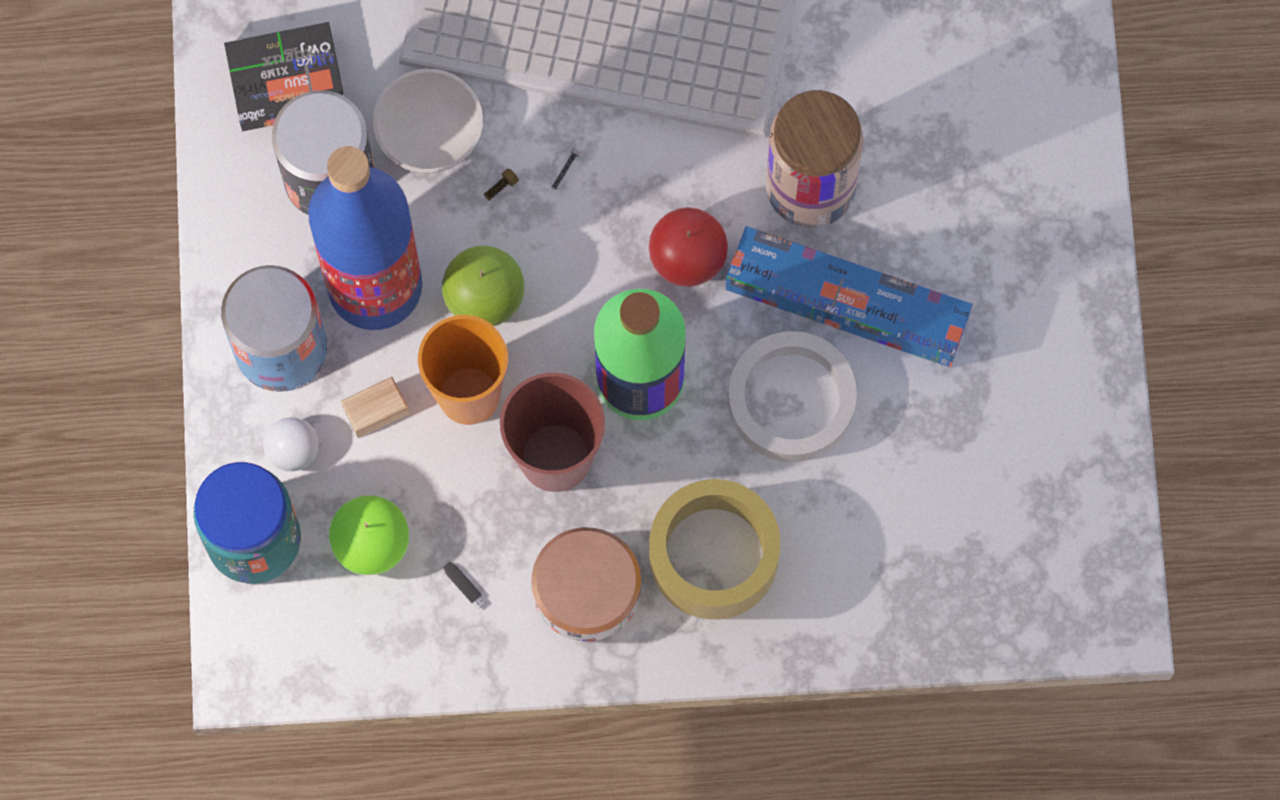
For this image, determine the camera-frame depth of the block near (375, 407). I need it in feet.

10.5 feet

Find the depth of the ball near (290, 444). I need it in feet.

10.4 feet

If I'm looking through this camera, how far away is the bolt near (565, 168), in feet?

10.7 feet

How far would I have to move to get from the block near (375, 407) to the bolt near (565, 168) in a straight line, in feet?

0.8 feet

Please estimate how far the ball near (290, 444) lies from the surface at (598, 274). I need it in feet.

0.9 feet

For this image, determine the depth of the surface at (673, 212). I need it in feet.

10.6 feet

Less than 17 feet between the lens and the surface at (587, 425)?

Yes

